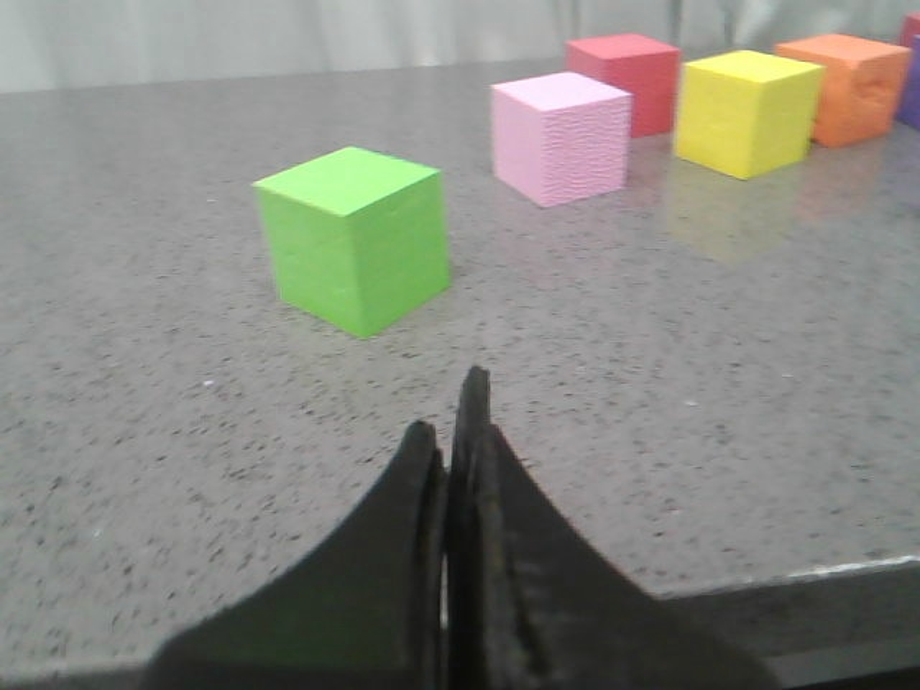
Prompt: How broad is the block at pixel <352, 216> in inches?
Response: About 3.3 in.

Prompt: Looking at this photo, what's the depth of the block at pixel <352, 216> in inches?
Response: About 11.3 in.

